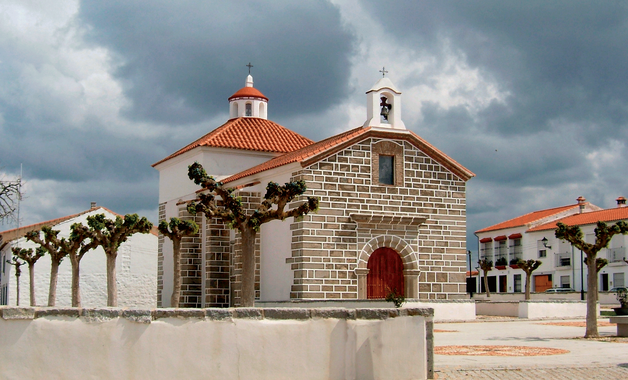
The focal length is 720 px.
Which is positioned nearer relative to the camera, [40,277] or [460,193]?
[460,193]

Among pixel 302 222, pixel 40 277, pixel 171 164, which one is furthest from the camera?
pixel 40 277

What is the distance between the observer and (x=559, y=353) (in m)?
12.1

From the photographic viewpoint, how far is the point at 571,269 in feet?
145

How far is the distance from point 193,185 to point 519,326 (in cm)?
1254

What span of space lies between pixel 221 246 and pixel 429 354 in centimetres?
1490

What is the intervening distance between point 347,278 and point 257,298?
305 cm

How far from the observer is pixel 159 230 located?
19625 millimetres

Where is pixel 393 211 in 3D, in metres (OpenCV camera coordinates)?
(2.36, 0.64, 21.28)

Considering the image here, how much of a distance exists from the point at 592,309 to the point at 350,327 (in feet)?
27.1

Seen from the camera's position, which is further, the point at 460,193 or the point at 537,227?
the point at 537,227

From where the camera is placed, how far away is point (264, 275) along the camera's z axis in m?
21.7

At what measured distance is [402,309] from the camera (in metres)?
9.04

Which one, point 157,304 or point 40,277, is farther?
point 40,277

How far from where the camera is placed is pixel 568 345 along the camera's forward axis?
13.5 m

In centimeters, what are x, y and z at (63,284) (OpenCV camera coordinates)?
(-1154, 436, 3306)

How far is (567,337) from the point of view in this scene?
15.5 meters

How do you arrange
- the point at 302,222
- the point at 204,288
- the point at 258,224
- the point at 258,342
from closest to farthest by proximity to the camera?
1. the point at 258,342
2. the point at 258,224
3. the point at 302,222
4. the point at 204,288

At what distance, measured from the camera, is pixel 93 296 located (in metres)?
33.4

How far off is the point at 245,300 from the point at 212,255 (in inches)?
362

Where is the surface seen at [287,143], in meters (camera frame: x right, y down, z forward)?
(-1.00, -1.77, 27.27)

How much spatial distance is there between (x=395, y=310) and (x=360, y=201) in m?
11.9

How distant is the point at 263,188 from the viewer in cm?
2216
